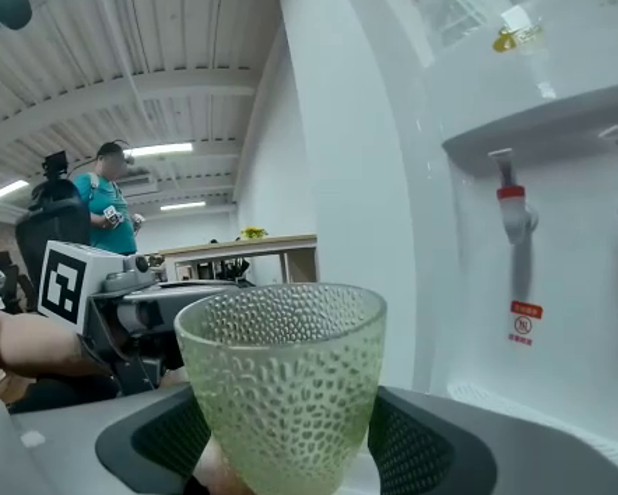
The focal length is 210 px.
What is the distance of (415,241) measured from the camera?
49.8cm

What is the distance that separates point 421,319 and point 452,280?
13.10 inches

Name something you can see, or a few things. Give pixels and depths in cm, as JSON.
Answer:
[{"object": "cup", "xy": [284, 365], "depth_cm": 4.4}]

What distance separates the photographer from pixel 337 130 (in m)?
0.74

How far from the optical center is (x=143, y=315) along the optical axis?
0.13 m

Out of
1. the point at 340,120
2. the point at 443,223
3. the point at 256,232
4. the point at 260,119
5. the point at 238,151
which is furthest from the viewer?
the point at 238,151

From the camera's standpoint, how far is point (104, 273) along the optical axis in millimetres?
135

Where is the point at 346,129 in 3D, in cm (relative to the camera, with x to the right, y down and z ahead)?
(12.9, -40.8, 69.5)

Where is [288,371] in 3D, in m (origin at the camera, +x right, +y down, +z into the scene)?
(-0.005, 0.029, 0.044)

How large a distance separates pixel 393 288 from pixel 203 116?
12.228 feet

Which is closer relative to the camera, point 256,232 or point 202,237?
point 256,232

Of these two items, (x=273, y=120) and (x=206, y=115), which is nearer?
(x=273, y=120)

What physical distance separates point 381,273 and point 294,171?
56.32 inches

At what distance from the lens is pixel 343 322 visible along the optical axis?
0.299 ft

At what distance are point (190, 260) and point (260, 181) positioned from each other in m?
1.99

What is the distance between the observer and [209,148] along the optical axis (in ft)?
11.99

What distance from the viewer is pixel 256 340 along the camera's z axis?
0.09 meters

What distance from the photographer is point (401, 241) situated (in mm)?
528
